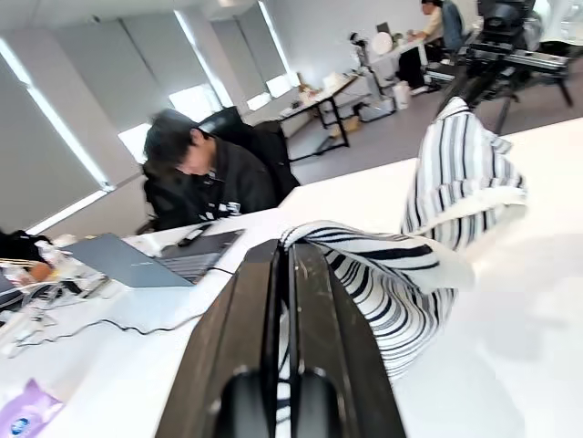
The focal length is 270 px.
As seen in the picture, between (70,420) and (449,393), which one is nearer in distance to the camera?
(449,393)

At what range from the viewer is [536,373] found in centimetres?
27.5

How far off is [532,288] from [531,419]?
170mm

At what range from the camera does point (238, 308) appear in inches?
2.47

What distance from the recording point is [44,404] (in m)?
0.541

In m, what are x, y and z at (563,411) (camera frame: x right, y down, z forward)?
(0.242, 0.159, 0.240)

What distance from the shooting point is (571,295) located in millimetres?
323

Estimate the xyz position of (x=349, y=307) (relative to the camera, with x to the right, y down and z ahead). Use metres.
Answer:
(0.013, 0.017, 0.064)

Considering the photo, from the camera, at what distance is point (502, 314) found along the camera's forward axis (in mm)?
342

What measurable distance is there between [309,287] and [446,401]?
0.317m

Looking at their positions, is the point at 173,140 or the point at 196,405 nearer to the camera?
the point at 196,405

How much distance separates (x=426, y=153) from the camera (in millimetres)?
246

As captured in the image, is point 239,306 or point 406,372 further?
point 406,372

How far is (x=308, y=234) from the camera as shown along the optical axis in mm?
95

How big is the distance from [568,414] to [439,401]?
107mm

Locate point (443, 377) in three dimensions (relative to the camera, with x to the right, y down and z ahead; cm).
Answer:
(16.8, 16.0, 31.0)

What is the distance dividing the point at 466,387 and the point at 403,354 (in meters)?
0.201

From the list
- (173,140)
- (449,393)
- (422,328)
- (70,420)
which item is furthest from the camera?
(173,140)

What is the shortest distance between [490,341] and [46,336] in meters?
1.287

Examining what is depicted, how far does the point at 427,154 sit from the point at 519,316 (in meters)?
0.242

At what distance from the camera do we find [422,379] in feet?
1.050

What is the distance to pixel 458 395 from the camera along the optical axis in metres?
0.289

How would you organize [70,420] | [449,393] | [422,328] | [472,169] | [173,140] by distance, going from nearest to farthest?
[422,328]
[472,169]
[449,393]
[70,420]
[173,140]
